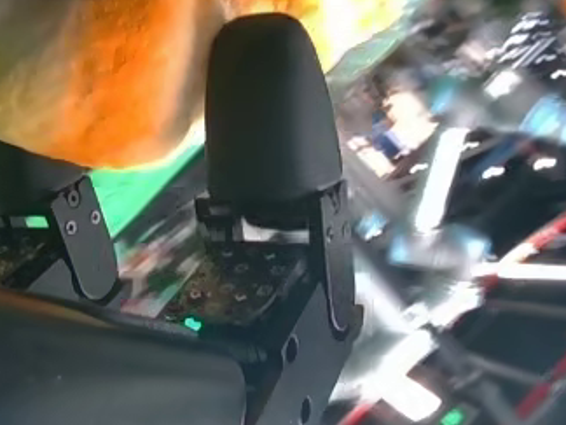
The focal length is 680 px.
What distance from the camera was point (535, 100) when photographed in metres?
1.153

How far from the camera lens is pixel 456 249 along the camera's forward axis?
1.703m

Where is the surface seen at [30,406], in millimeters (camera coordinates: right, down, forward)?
(-21, 16, 58)

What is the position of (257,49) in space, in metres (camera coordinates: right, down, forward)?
(-0.004, -0.026, 0.106)

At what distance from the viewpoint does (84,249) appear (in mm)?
135

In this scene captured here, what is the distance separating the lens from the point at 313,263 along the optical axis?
0.115 meters

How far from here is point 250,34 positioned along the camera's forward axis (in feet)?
0.347

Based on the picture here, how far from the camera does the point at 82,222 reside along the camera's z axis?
13.4 cm

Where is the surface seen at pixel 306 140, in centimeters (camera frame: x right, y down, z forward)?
(0.4, -1.2, 11.1)

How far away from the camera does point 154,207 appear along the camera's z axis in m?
1.209

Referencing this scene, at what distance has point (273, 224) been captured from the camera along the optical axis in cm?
11.7

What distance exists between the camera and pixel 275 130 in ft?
0.360
